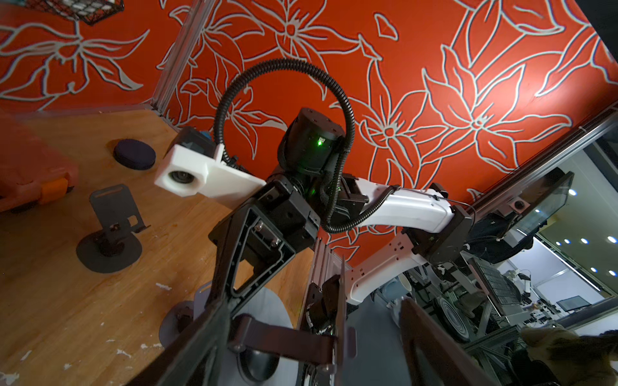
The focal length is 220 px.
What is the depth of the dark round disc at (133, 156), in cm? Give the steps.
True span: about 7.5 cm
Opposite edges: (130, 168), (139, 140)
Span in the image = sqrt((139 - 130)^2 + (168 - 140)^2) = 29 px
Distance from the camera = focal length * true span / span in the image = 220 * 7.5 / 29 = 56.9 cm
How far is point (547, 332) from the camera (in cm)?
195.7
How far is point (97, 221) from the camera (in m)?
0.401
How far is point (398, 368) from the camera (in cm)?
69.3
